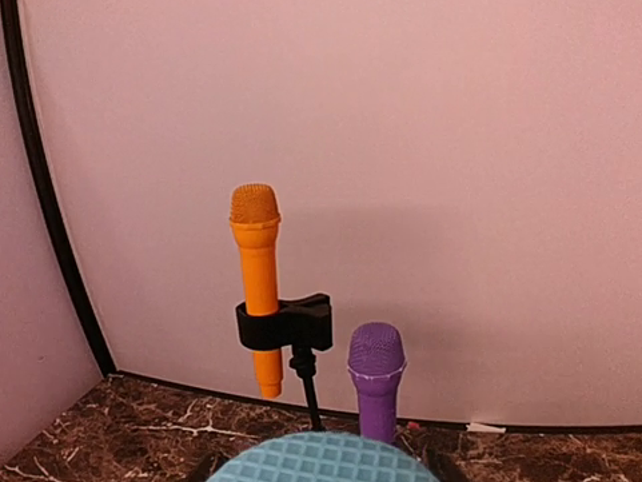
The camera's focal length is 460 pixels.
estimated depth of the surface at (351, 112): 58 cm
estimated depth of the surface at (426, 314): 65 cm
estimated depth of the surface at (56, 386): 88 cm
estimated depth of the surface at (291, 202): 66 cm
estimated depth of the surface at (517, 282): 58 cm
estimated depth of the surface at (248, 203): 41 cm
